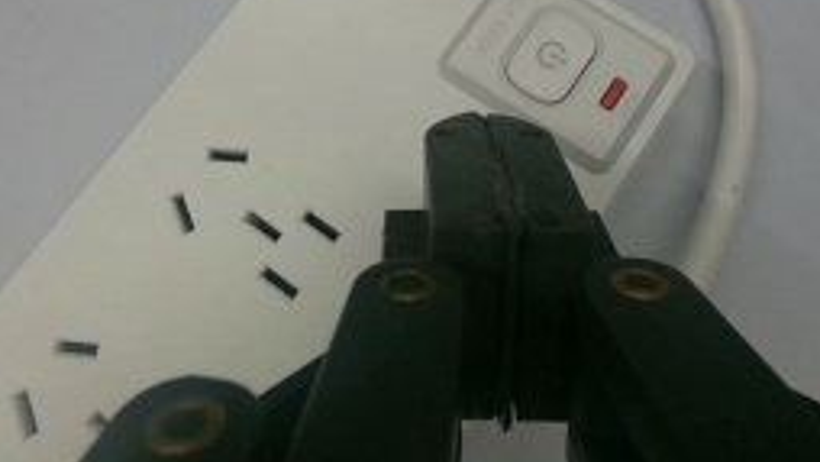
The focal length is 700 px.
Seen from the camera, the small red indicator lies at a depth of 13 cm.
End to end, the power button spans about 2 cm.
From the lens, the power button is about 14 cm away.
